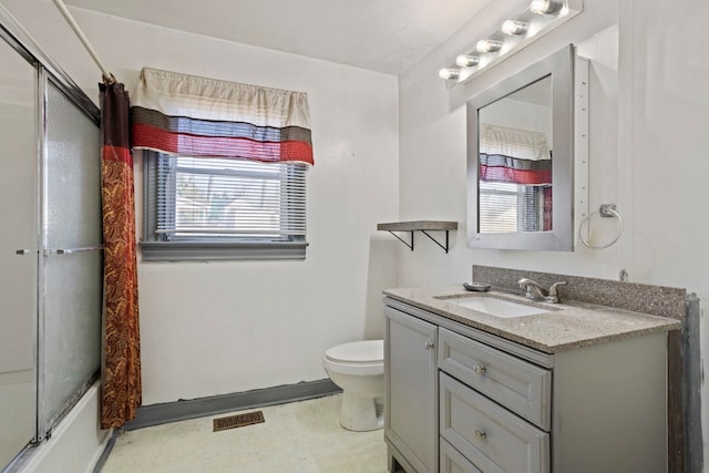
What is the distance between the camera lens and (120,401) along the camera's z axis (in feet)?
6.04

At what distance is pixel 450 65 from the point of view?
2.05 m

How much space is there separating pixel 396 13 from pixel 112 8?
1555mm

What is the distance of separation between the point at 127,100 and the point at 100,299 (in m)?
1.10

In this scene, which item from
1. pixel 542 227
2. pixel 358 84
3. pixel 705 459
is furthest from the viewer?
pixel 358 84

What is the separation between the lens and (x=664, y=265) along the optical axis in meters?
1.17

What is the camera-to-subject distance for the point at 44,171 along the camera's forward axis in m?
1.40

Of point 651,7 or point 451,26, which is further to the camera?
point 451,26

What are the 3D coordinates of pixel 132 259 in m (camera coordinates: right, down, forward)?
(-1.20, 0.13, 1.94)

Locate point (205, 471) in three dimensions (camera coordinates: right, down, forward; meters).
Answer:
(-0.71, 1.11, 1.70)

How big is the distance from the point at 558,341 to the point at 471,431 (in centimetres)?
47

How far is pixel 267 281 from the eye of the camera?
2.37 meters

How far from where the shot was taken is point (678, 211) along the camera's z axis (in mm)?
1141

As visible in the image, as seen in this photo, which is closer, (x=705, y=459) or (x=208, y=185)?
(x=705, y=459)

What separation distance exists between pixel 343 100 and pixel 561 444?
2344 millimetres

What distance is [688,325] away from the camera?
1.09 meters

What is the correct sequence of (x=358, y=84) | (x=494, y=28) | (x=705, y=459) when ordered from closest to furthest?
(x=705, y=459) < (x=494, y=28) < (x=358, y=84)

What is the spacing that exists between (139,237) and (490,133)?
2046mm

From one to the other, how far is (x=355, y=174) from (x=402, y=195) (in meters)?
0.40

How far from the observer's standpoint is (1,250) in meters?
1.73

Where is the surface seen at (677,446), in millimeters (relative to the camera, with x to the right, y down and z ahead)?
(989, 645, 1097)

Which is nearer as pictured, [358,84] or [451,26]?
[451,26]

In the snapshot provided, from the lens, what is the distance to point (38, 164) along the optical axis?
4.54ft
